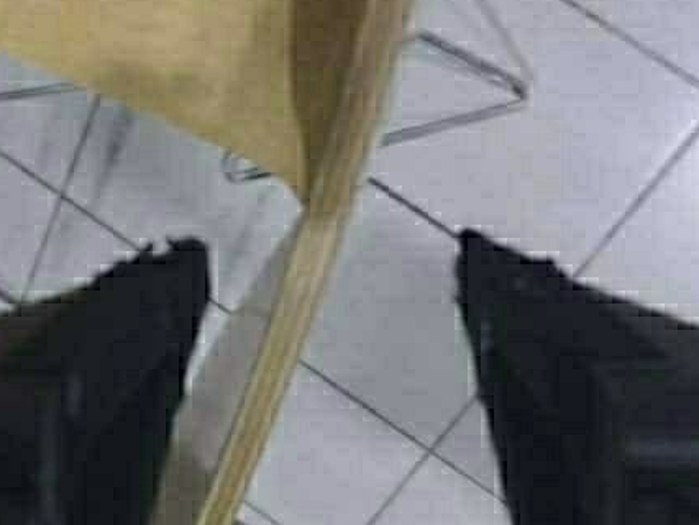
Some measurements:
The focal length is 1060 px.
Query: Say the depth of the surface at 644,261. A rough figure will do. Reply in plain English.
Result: Maybe 1059 millimetres.
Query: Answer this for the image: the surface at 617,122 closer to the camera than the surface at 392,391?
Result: Yes.
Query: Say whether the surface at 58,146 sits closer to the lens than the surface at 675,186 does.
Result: No.
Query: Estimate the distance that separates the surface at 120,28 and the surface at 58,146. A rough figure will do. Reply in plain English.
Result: I get 635 millimetres.
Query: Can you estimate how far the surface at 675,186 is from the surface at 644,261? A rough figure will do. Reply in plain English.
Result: Estimated: 89 millimetres.
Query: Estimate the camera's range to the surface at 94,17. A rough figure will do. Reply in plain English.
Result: Around 672 millimetres.
